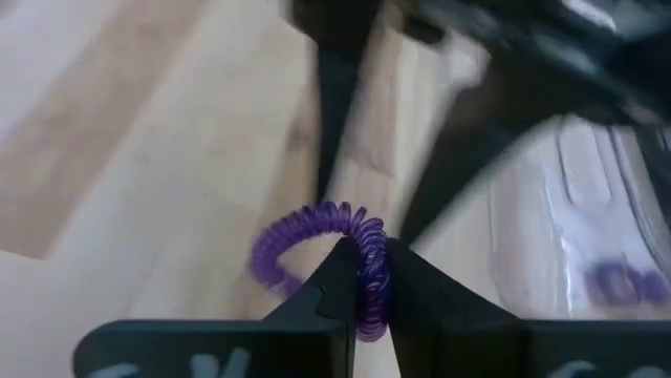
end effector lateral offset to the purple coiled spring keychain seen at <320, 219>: 1.6 cm to the left
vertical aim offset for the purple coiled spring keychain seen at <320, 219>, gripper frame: 1.1 cm up
